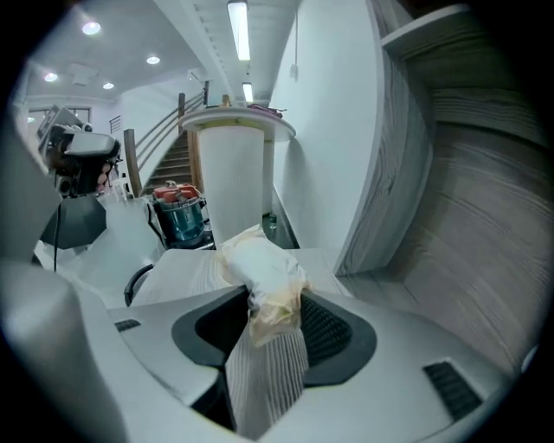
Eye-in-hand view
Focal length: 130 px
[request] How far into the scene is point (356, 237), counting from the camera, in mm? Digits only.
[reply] 160
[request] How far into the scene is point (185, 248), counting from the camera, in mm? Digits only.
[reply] 742
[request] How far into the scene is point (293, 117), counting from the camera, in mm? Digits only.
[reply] 815
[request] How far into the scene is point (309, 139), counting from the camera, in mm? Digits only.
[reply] 583
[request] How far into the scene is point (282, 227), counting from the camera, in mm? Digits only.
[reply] 1066
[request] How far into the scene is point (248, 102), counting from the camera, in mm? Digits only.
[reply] 2877
